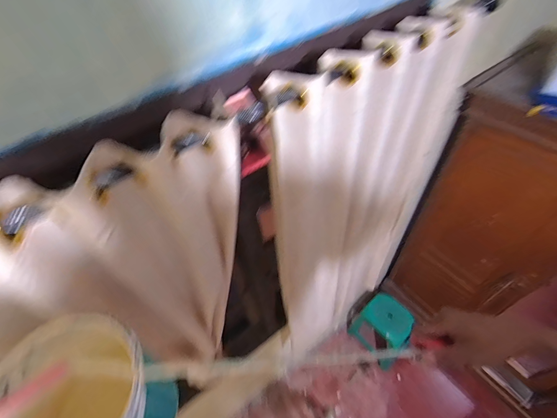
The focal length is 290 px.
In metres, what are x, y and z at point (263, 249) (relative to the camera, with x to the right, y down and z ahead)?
(-0.062, 0.165, 1.162)

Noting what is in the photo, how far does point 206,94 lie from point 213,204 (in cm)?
21.0

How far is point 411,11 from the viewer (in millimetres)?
762

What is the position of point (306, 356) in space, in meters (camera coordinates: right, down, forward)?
(0.224, 1.201, 2.346)

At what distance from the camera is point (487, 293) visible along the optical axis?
1.713 metres

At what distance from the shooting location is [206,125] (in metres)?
0.440

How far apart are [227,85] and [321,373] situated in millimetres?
2376

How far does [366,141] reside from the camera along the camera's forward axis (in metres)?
0.769

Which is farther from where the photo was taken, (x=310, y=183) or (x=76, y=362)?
(x=310, y=183)

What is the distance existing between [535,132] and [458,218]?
68.2 centimetres

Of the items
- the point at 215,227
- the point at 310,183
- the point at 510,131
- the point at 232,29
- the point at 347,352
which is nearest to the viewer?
the point at 232,29

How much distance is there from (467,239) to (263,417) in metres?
1.936

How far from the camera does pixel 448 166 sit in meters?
1.471

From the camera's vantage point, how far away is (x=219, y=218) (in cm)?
60.6

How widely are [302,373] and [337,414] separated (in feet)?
1.186

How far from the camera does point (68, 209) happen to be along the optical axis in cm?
37.5

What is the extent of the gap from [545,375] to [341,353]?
1.260m

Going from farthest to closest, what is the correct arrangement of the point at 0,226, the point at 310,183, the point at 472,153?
the point at 472,153
the point at 310,183
the point at 0,226

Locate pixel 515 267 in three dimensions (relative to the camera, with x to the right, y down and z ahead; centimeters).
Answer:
(126.5, 30.9, 153.3)

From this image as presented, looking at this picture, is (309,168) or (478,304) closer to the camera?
(309,168)

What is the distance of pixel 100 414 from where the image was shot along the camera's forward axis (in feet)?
1.597

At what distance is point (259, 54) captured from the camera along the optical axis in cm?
53.7
